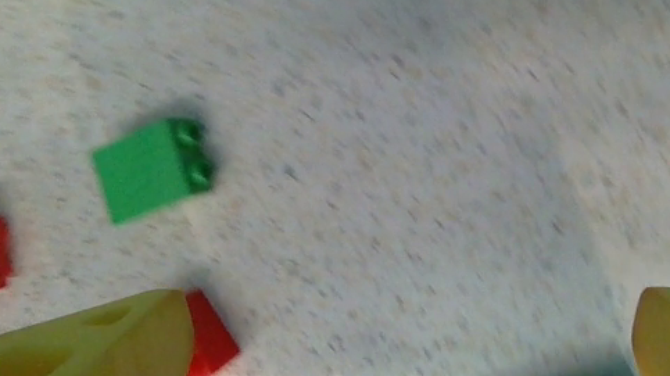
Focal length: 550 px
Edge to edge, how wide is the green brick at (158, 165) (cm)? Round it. I'd put it at 4 centimeters.
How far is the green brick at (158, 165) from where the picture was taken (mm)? It's 203 millimeters away.
